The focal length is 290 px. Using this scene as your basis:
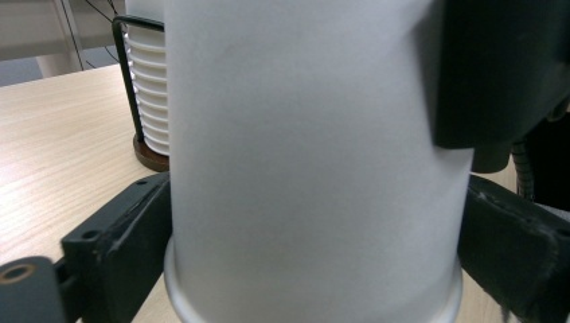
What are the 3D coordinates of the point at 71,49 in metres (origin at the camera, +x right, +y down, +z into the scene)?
(-0.828, -0.438, 1.123)

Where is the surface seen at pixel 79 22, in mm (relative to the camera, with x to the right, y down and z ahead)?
(-780, -531, 1098)

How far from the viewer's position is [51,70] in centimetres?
112.9

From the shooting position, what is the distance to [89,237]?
62mm

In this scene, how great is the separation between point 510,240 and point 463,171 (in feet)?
0.071

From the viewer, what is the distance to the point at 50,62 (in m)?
1.110

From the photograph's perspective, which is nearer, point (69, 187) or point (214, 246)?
point (214, 246)

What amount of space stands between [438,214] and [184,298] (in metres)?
0.062

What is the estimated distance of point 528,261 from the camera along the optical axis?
0.063m

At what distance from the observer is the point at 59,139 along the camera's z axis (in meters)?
0.287

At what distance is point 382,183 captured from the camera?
0.052 m

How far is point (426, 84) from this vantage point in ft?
0.161

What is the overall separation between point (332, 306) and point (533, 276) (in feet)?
0.145

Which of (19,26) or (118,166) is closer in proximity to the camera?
(118,166)

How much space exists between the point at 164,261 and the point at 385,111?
2.70 inches

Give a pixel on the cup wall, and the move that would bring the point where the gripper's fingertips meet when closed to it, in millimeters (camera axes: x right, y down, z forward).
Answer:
[303, 167], offset (-6, -6, -63)

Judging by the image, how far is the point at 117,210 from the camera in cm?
7.0

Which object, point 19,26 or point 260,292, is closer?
point 260,292
